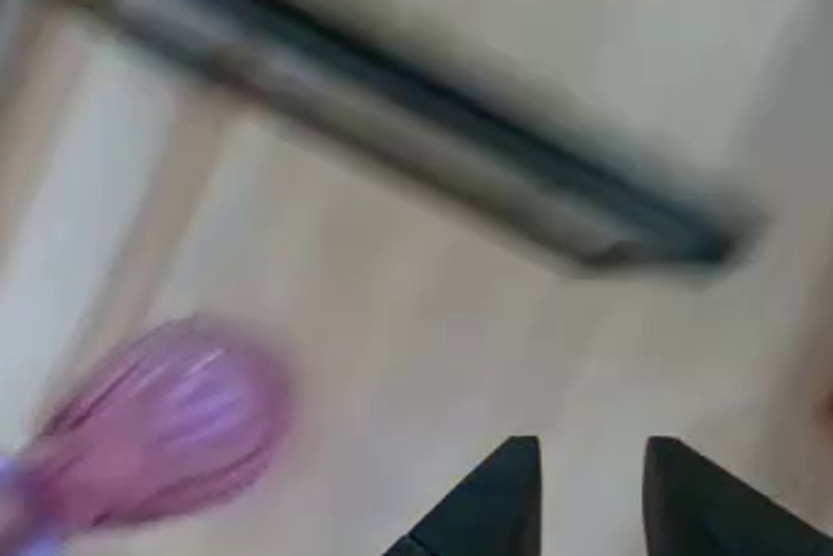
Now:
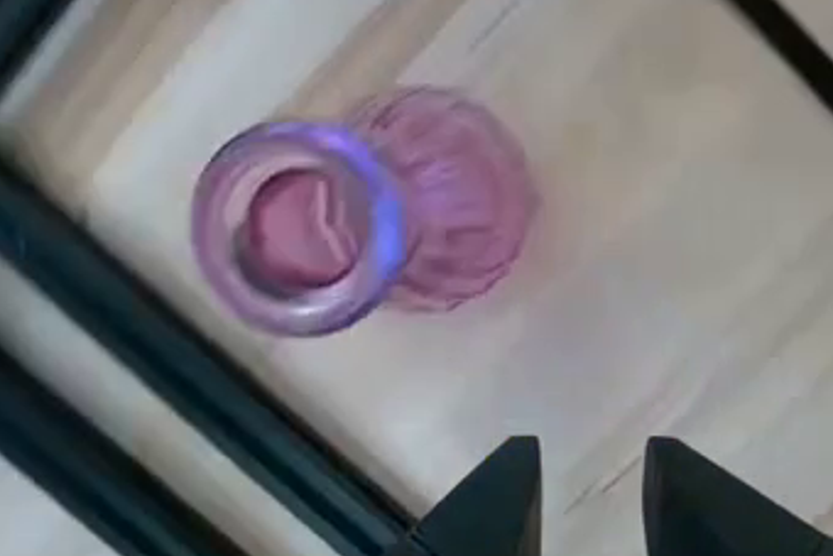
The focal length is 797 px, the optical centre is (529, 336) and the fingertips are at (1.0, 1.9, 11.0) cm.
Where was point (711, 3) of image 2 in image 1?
[377, 186]
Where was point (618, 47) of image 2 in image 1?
[315, 242]
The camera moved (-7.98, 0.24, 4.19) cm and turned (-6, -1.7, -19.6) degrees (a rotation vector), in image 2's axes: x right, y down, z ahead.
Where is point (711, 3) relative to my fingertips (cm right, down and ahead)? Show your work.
In image 1: (377, 186)
Lens distortion: small
With the camera's turn undone = (377, 186) rotated by (6, 1.7, 19.6) degrees = (472, 60)
Disparity in x = 472 − 711 = -239 px
Pixels from centre = 472 − 529 = -57 px
Depth = (focal length × move right − pixels from centre × move ahead) ÷ disparity = (797 × (-7.98) − (-57) × 4.19) ÷ (-239) = (-6360.06 − (-238.83)) ÷ (-239) = -6121.23 ÷ (-239) = 25.6 cm
Right of the camera = (x − centre x) × depth ÷ focal length = (711 − 529) × 25.6 ÷ 797 = 5.8 cm
Down from the camera = (y − centre y) × depth ÷ focal length = (3 − 336) × 25.6 ÷ 797 = -10.7 cm
Offset = (right, down, depth) − fingertips = (5.8, -10.7, 25.6) − (1.0, 1.9, 11.0) = (4.8, -12.6, 14.6) cm
If I closed now, would that point be between the fingertips? no
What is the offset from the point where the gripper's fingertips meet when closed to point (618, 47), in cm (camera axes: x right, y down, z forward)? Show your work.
In image 1: (315, 242)
Lens distortion: small
With the camera's turn undone = (315, 242) rotated by (6, 1.7, 19.6) degrees = (394, 95)
Disparity in x = 394 − 618 = -224 px
Pixels from centre = 394 − 529 = -135 px
Depth = (focal length × move right − pixels from centre × move ahead) ÷ disparity = (797 × (-7.98) − (-135) × 4.19) ÷ (-224) = (-6360.06 − (-565.65)) ÷ (-224) = -5794.41 ÷ (-224) = 25.9 cm
Right of the camera = (x − centre x) × depth ÷ focal length = (618 − 529) × 25.9 ÷ 797 = 2.9 cm
Down from the camera = (y − centre y) × depth ÷ focal length = (47 − 336) × 25.9 ÷ 797 = -9.4 cm
Offset = (right, down, depth) − fingertips = (2.9, -9.4, 25.9) − (1.0, 1.9, 11.0) = (1.9, -11.3, 14.9) cm
If I closed now, would that point be between the fingertips? no
